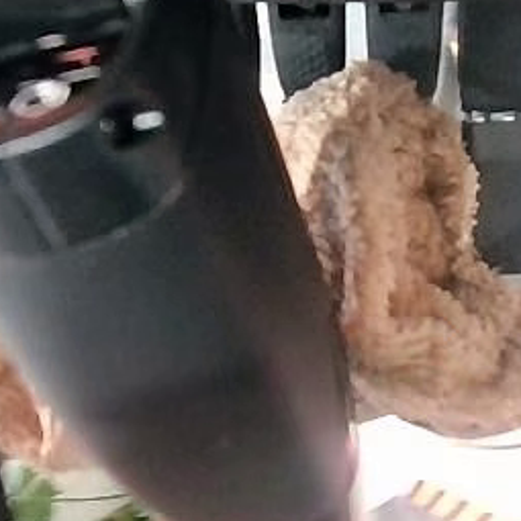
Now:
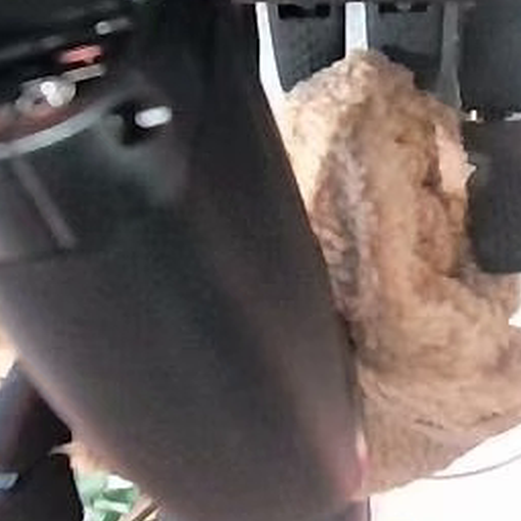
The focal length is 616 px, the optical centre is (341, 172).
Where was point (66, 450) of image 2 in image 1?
hidden
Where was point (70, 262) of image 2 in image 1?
on the gripper
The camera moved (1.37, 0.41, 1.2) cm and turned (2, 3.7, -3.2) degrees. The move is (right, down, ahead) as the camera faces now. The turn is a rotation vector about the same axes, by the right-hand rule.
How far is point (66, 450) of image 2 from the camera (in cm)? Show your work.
Same point in image 1: hidden, so can't triangulate
Depth by eye ≈ 19.1 cm
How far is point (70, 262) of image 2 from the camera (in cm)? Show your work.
Same point in image 1: it moves with the camera, so can't triangulate
Depth by eye ≈ 6.0 cm
